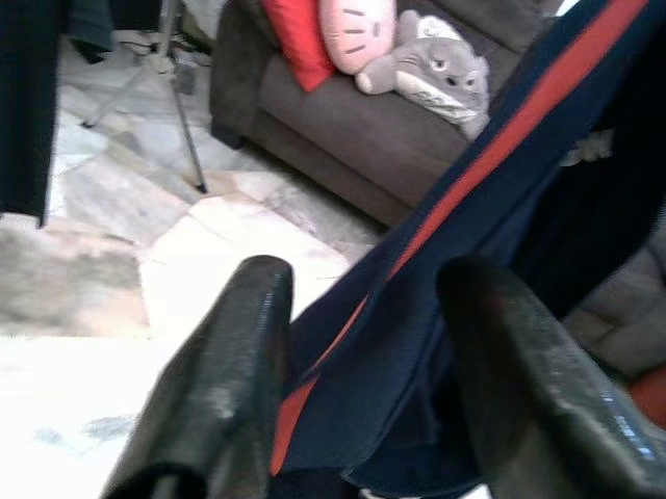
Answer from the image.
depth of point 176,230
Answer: about 113.5 centimetres
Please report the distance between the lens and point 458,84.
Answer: about 137.5 centimetres
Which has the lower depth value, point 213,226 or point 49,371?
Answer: point 49,371
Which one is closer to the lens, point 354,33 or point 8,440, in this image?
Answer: point 8,440
